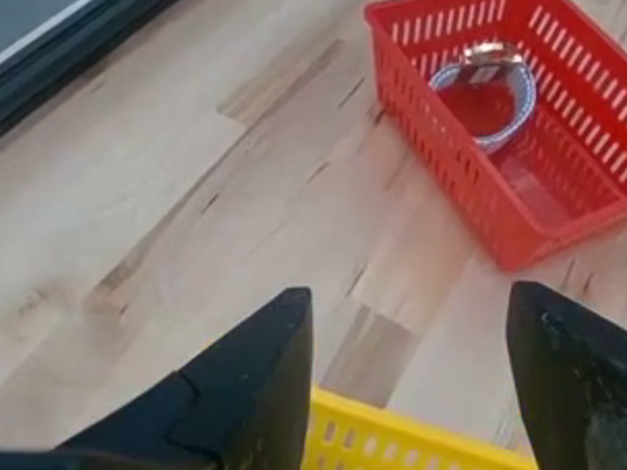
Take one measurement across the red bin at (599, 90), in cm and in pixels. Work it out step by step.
Actual size ≈ 11.8 cm
Edge pixels: (429, 173), (608, 36)
Size in pixels = √((608 - 429)² + (173 - 36)²) = 225 px
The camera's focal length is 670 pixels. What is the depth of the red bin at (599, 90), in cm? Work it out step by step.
Depth = focal length · actual size / size in pixels = 670 · 11.8 / 225 = 35.1 cm
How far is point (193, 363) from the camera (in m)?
0.076
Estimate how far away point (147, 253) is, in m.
0.302
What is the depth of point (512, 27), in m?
0.389
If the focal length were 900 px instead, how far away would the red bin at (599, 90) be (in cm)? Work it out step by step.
Depth = focal length · actual size / size in pixels = 900 · 11.8 / 225 = 47.2 cm
